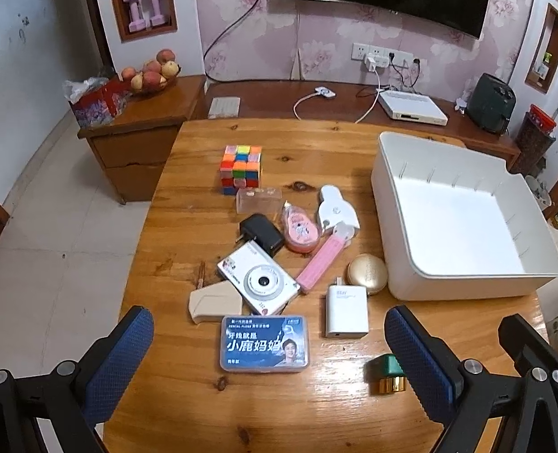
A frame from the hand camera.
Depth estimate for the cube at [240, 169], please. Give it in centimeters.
36.9cm
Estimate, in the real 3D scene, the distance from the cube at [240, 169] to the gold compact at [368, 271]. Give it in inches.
8.4in
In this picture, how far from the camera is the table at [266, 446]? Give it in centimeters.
21.7cm
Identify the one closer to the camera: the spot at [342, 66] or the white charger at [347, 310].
The white charger at [347, 310]
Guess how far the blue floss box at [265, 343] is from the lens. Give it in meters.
0.255m
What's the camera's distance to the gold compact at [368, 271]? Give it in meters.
0.323m
